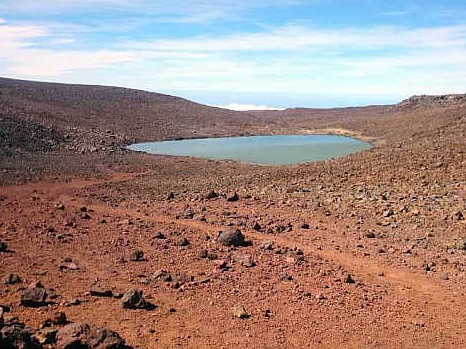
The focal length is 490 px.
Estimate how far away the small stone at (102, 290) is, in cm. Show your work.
Edge pixels: (88, 289), (112, 291)
Physical size ≈ 39.6 cm
Size in the image = sqrt((112 - 88)^2 + (291 - 289)^2) = 24 px
Depth = focal length * physical size / size in the image = 490 * 39.6 / 24 = 808.5 cm
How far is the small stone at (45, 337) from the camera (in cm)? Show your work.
Edge pixels: (33, 335), (56, 335)
Physical size ≈ 26.2 cm
Size in the image = 56 - 33 = 23 px
Depth = focal length * physical size / size in the image = 490 * 26.2 / 23 = 558.2 cm
